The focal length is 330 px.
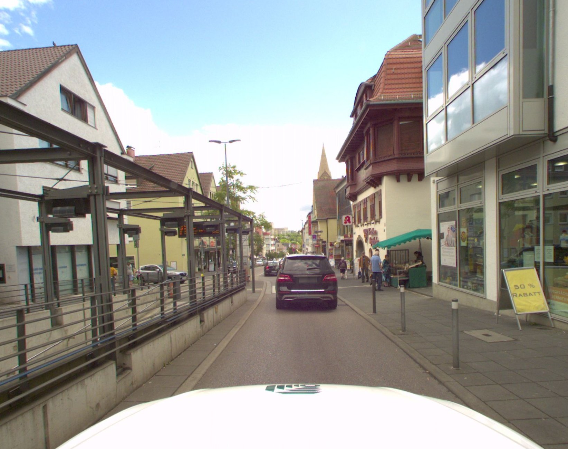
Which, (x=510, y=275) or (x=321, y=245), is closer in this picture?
(x=510, y=275)

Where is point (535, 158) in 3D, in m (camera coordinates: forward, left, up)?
(6.61, -4.91, 1.25)

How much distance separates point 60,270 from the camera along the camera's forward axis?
17.1m

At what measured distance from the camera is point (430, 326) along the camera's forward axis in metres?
6.83

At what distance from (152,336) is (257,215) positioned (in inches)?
690

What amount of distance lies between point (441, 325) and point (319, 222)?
159ft

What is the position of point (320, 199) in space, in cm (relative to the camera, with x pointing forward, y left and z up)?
(5570, -608, 396)

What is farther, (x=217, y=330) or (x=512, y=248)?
(x=512, y=248)

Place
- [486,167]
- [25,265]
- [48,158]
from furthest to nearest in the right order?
[25,265], [486,167], [48,158]

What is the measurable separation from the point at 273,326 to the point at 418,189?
42.2ft

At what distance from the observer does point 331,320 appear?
8.09m

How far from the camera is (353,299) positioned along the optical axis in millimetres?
12315

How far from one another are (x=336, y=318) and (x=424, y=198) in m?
11.1

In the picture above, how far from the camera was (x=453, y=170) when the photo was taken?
9789 millimetres

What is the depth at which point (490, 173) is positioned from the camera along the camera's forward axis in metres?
8.11

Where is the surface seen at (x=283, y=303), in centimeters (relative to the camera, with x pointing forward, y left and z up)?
(1007, 0, -239)

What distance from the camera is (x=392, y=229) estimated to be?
17.3 m

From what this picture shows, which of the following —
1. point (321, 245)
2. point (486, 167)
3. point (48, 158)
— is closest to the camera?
point (48, 158)

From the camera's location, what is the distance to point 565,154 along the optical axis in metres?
5.93

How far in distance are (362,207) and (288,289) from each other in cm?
1541

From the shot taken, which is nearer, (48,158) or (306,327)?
(48,158)

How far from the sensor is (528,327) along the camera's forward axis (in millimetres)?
6109

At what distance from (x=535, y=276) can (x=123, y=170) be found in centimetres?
743
